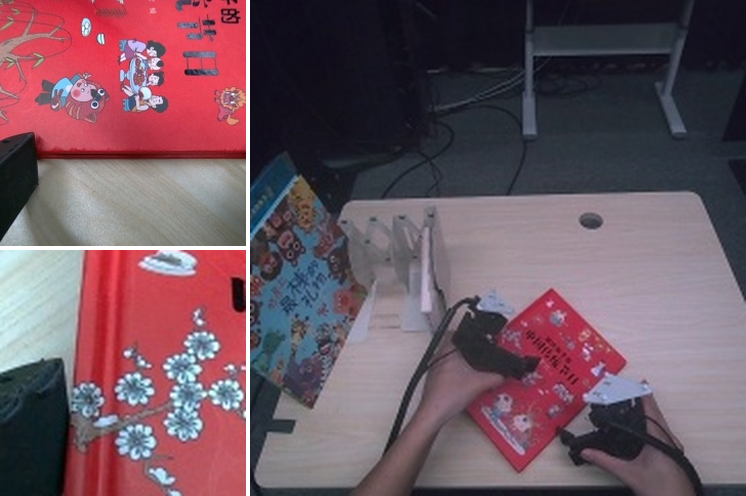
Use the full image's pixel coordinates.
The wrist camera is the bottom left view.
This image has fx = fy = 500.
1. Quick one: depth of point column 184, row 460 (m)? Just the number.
0.090
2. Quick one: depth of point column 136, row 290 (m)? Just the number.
0.101
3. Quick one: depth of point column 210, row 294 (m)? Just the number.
0.103
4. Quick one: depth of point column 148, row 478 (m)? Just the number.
0.088
